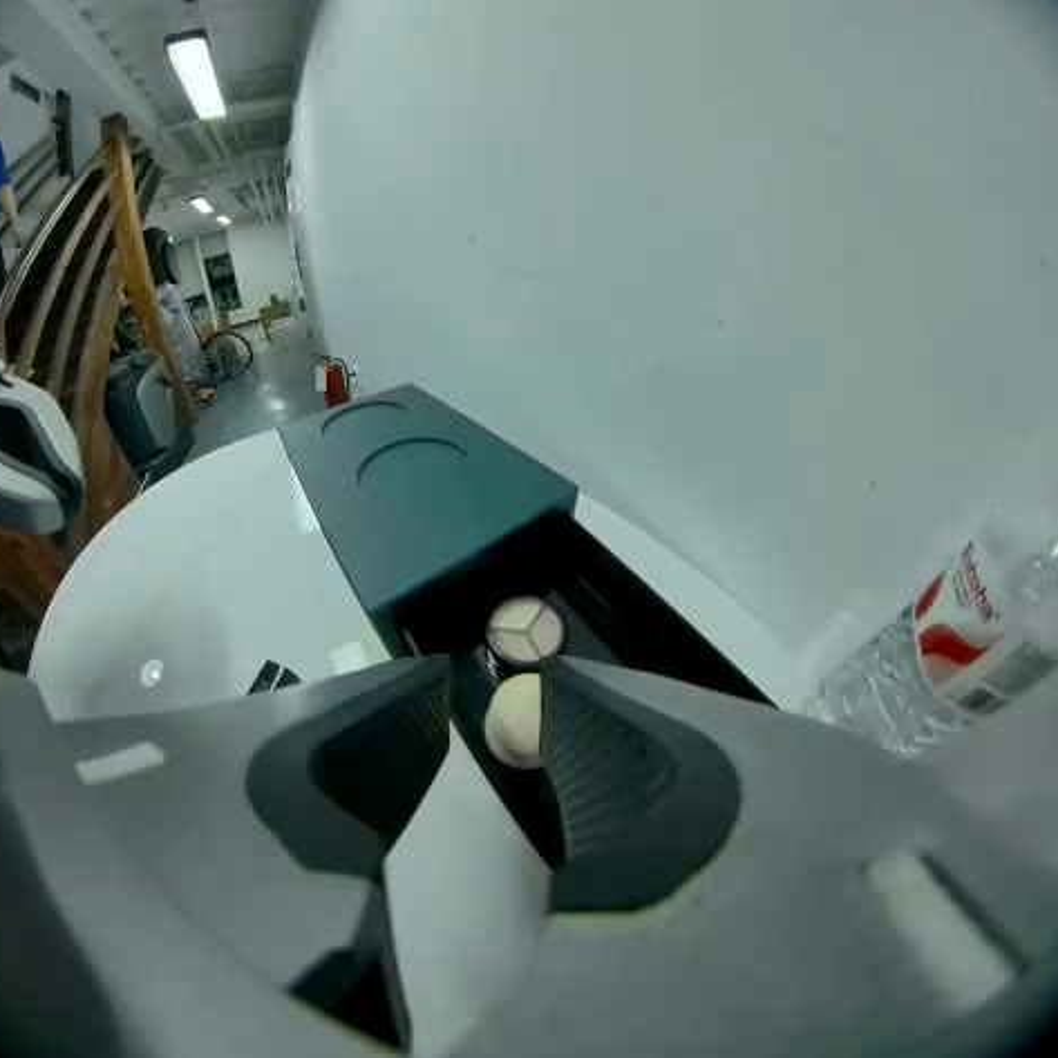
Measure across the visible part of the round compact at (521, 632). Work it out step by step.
Physical size ≈ 4.4 cm
Endpoints: (492, 647), (558, 614)
Apparent size = √((558 - 492)² + (647 - 614)²) = 74 px
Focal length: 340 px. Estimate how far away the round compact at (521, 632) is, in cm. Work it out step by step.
Depth = focal length × physical size / apparent size = 340 × 4.4 / 74 = 20.2 cm
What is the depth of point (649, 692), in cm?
7.8
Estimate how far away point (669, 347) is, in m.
0.207
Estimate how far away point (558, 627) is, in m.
0.192
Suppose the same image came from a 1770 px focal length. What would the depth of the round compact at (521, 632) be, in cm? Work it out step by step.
Depth = focal length × physical size / apparent size = 1770 × 4.4 / 74 = 105.2 cm
